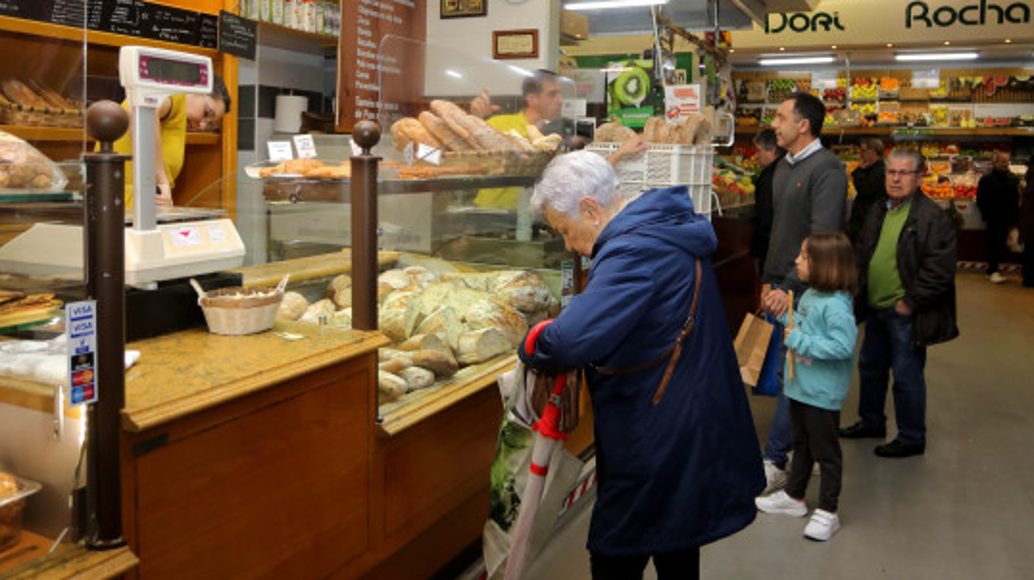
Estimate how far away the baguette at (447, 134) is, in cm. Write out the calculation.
Edges: (421, 112), (472, 152)
True span ≈ 27.5 cm
Span in the image = √((472 − 421)² + (152 − 112)²) = 65 px
Focal length ≈ 840 px
Distance from the camera = focal length × true span / span in the image = 840 × 27.5 / 65 = 355.4 cm
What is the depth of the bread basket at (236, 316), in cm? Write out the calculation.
Edges: (199, 301), (281, 298)
True span ≈ 23.0 cm
Span in the image = √((281 − 199)² + (301 − 298)²) = 82 px
Distance from the camera = focal length × true span / span in the image = 840 × 23.0 / 82 = 235.6 cm
